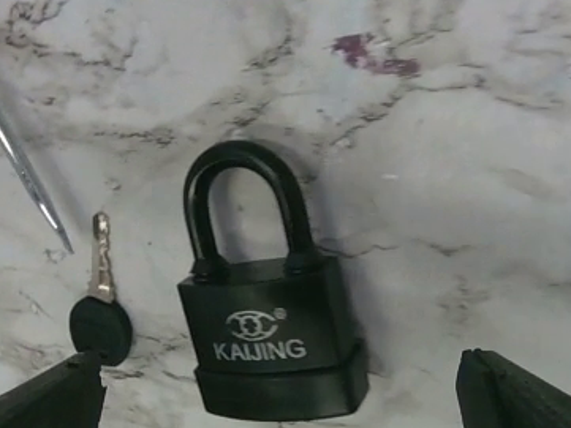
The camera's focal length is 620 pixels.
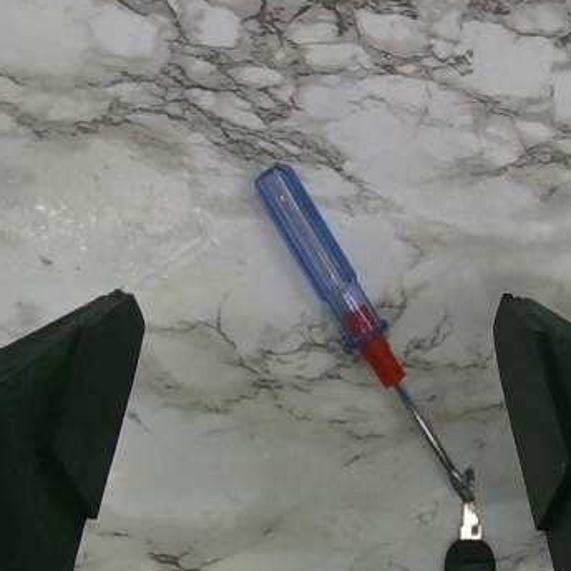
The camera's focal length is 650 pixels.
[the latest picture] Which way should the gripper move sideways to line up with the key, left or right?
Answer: right
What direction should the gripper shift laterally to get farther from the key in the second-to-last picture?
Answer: right
